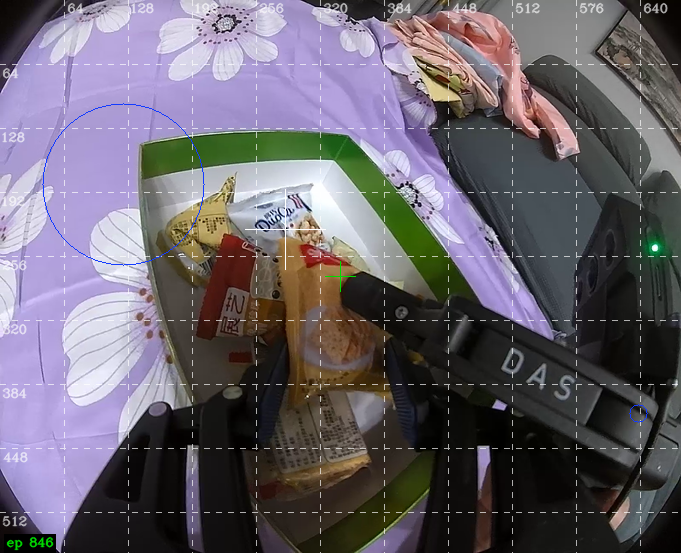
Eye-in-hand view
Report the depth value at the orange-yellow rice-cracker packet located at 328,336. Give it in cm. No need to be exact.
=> 11 cm
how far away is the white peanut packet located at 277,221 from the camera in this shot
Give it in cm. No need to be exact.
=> 17 cm
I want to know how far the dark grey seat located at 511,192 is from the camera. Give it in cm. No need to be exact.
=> 52 cm
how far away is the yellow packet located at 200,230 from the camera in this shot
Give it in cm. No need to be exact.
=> 14 cm
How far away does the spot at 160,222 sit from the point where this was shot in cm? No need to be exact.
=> 18 cm
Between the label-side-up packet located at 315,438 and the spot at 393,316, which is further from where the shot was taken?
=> the label-side-up packet located at 315,438
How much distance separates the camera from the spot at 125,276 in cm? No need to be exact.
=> 14 cm
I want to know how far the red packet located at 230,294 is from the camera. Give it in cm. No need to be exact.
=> 13 cm
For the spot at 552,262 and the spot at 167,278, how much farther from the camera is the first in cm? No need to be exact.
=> 32 cm
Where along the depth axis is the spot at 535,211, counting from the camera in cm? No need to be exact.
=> 49 cm
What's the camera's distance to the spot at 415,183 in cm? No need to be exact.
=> 45 cm
